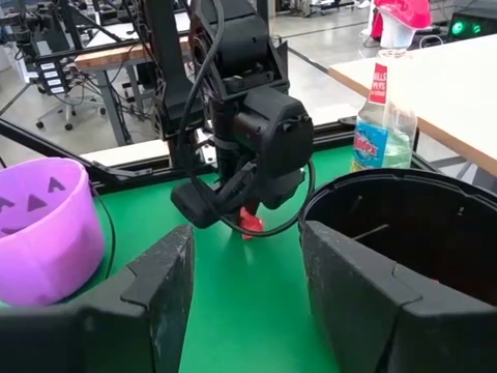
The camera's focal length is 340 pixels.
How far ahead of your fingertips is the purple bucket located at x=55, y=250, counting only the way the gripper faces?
22.6 centimetres
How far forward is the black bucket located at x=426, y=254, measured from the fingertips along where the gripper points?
20.8 centimetres
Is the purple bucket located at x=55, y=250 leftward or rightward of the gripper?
Left
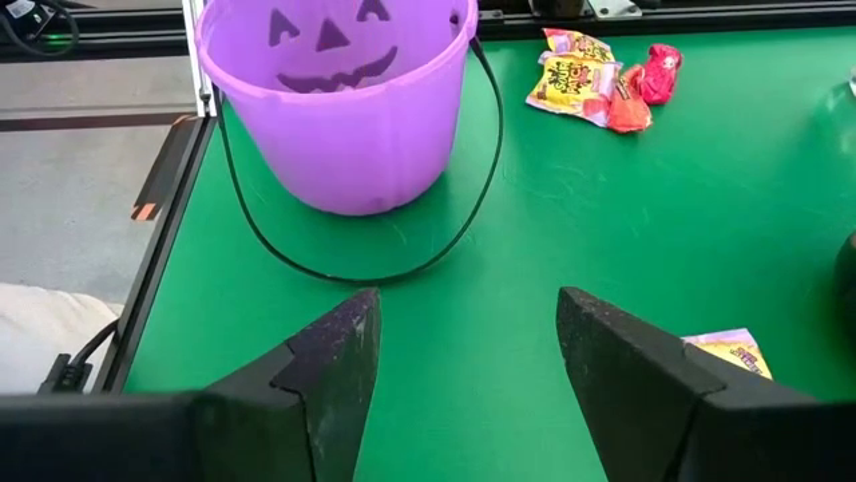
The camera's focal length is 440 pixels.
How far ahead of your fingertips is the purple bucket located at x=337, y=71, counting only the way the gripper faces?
31.7 centimetres
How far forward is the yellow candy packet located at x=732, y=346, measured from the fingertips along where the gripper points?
14.1 centimetres
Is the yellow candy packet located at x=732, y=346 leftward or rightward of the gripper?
Right
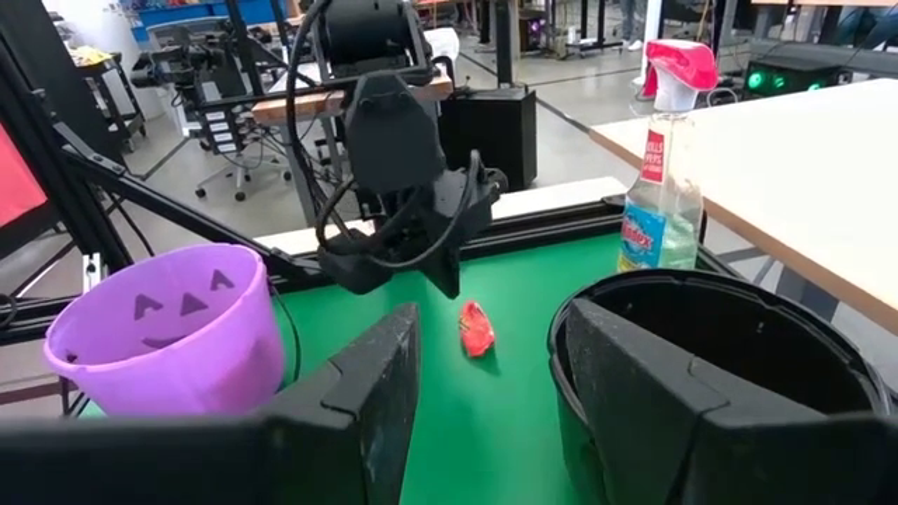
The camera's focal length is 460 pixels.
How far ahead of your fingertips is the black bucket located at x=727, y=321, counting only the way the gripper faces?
20.1 centimetres
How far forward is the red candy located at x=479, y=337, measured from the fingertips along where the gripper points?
32.8 centimetres
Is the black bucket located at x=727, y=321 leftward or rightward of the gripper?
Right
